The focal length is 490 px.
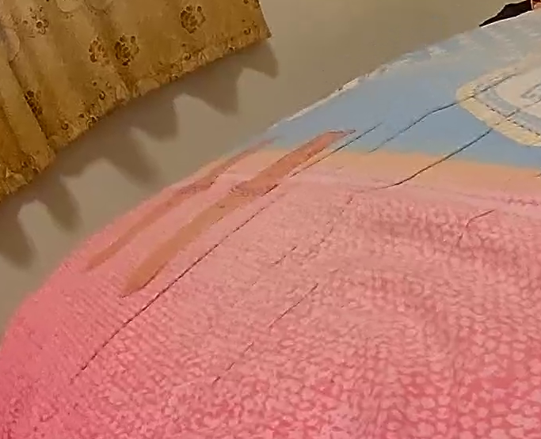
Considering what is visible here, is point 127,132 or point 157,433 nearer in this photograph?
point 157,433

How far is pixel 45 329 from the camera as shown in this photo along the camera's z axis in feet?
1.39

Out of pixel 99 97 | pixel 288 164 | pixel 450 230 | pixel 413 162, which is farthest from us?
pixel 99 97

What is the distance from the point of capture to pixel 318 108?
684 millimetres

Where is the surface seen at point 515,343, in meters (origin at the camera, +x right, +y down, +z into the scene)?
(0.098, 0.048, 0.174)

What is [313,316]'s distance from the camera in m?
0.25

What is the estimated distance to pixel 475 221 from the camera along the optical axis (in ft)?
0.87

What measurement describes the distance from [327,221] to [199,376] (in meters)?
0.14

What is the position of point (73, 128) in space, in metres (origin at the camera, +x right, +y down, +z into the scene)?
(-0.546, -0.272, 1.253)

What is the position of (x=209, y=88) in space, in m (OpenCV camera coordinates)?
(-0.208, -0.422, 1.520)

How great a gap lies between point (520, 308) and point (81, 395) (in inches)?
10.56

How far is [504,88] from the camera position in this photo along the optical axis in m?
0.49

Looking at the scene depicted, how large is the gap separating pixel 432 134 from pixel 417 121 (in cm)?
5.5

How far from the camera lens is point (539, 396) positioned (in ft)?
0.48

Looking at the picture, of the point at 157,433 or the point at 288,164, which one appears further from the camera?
the point at 288,164

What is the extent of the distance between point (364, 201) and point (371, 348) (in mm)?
155

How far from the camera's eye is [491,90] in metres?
0.50

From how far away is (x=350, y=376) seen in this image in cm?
20.0

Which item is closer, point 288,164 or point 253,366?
point 253,366

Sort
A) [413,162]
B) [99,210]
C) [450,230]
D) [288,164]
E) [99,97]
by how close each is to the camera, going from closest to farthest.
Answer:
[450,230]
[413,162]
[288,164]
[99,97]
[99,210]

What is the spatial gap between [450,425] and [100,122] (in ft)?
4.50

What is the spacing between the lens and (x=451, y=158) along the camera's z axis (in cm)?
36.2

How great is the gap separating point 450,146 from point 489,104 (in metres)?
0.12
